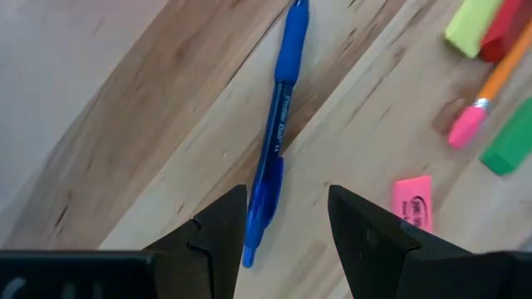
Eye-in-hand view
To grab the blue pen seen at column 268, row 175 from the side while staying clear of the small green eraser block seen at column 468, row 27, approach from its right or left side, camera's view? left
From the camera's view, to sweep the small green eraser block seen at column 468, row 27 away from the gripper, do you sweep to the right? yes
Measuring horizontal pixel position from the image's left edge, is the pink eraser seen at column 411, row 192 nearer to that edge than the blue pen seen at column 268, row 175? no
